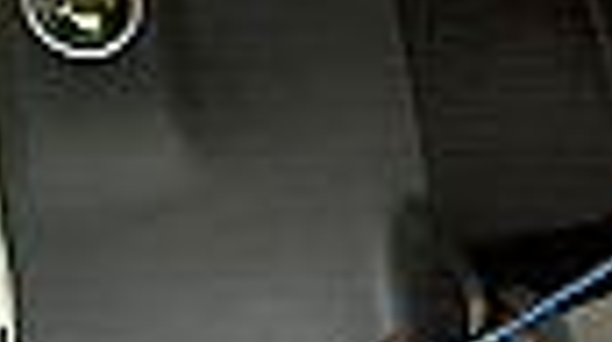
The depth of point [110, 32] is 14 in.
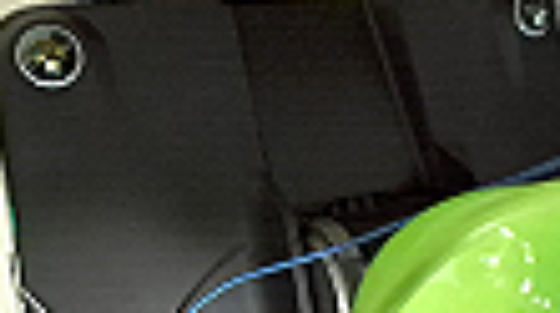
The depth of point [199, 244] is 16 in.
